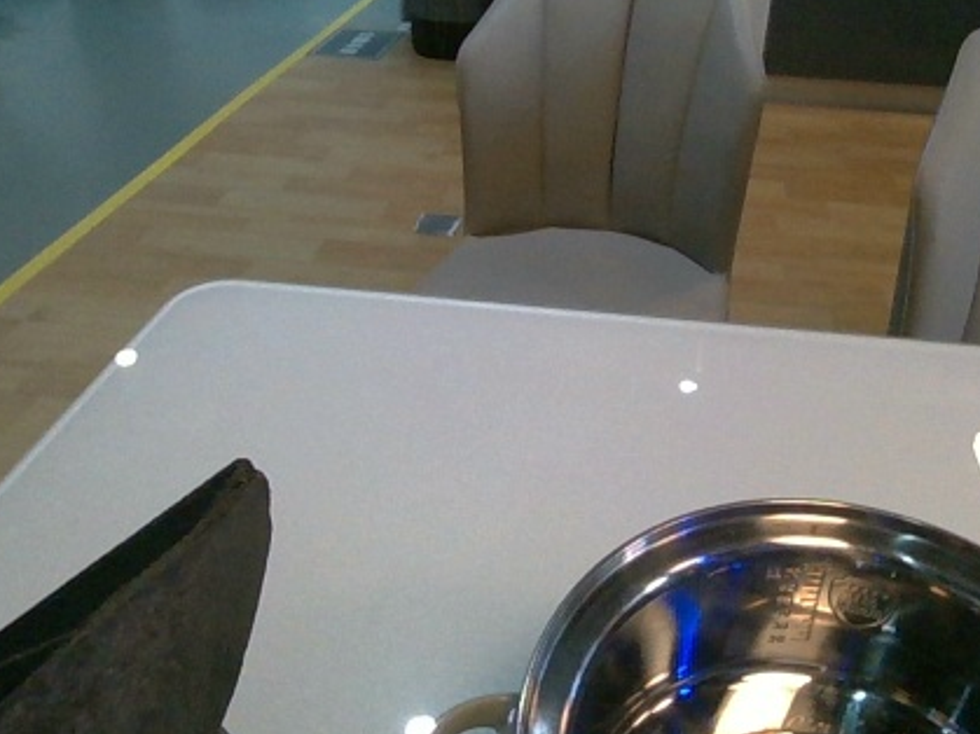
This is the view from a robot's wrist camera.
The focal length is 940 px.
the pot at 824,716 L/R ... Right.
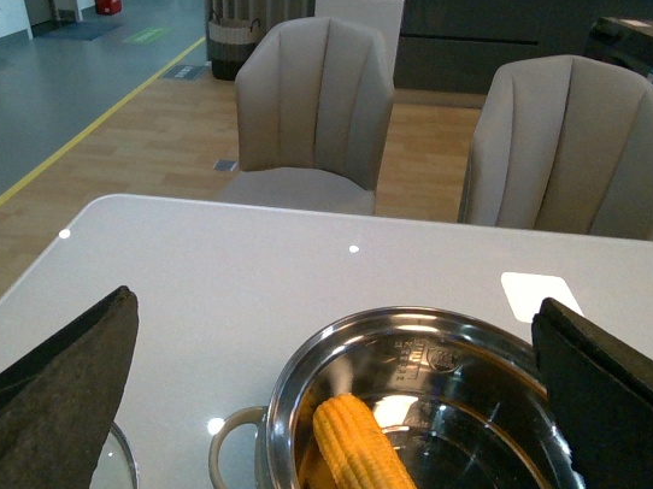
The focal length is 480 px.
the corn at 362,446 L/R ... Right.
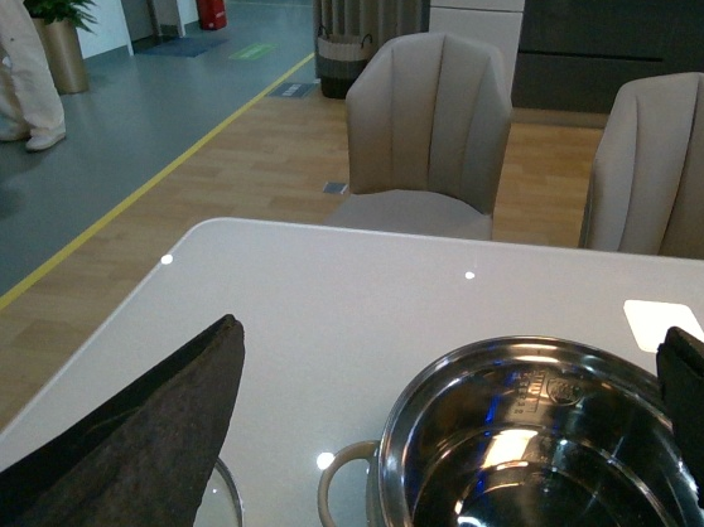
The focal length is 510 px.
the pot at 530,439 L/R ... Right.
